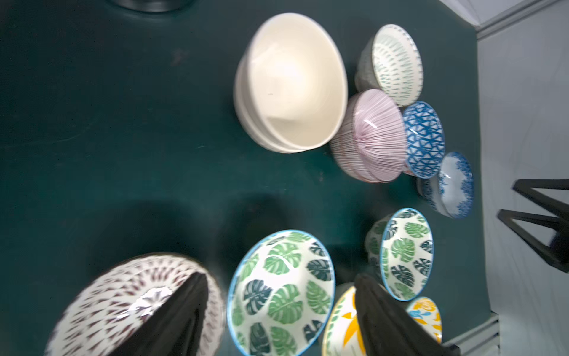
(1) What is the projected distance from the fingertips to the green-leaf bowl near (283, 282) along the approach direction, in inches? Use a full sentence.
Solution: To be level with the green-leaf bowl near (283, 282), the gripper must still advance 4.1 in.
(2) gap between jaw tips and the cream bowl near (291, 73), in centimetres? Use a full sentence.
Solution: The straight-line distance between the gripper tips and the cream bowl near (291, 73) is 18.0 cm.
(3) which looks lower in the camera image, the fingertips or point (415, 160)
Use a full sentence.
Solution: The fingertips are lower in the camera image.
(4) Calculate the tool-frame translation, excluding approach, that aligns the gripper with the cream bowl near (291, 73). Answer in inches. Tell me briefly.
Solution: Go 0.4 in right and 3.2 in up.
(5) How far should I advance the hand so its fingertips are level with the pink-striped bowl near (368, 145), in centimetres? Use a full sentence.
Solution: In the pointing direction, the distance still to close between the jaws and the pink-striped bowl near (368, 145) is 20.9 cm.
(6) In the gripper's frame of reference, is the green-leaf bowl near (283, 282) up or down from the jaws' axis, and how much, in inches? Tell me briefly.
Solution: Go 5.5 in down.
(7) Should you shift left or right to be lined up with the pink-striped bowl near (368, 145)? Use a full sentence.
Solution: From the hand's current position, the pink-striped bowl near (368, 145) is to the right.
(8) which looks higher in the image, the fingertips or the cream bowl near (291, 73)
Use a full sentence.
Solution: The cream bowl near (291, 73) is higher in the image.
